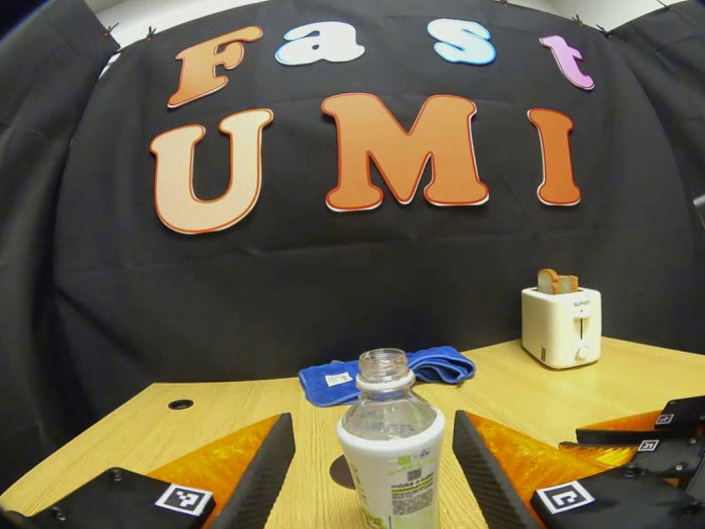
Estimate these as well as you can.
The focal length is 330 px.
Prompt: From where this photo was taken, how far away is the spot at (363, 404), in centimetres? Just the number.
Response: 15.9

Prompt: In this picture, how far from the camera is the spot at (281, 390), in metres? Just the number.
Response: 0.526

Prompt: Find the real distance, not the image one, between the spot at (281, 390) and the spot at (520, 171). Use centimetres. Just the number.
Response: 69.7

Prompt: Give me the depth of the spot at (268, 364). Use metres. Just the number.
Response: 0.601

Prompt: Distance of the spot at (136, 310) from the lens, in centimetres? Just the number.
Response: 55.7

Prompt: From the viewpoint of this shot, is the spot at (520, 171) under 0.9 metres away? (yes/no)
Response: Yes

